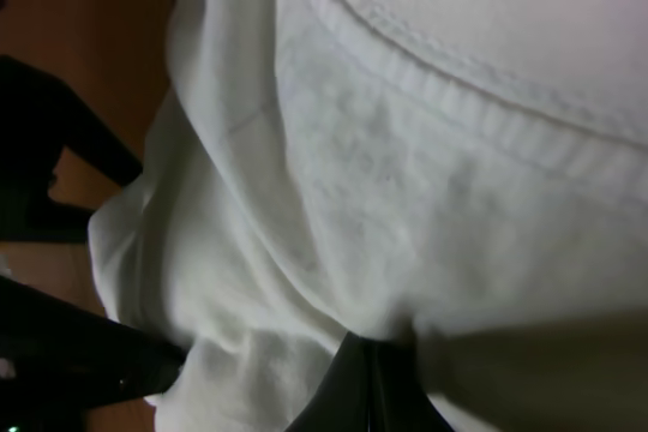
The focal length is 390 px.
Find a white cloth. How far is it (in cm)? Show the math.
Pixel: (369, 197)
Edge pixels: (423, 29), (423, 381)
Size in the image = 381 - 29 = 352 px
Physical size: about 8.9 cm
Distance = focal length * physical size / size in the image = 390 * 8.9 / 352 = 9.9 cm
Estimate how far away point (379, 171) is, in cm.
10.5
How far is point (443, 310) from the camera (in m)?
0.10
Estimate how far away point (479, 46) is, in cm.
9.2
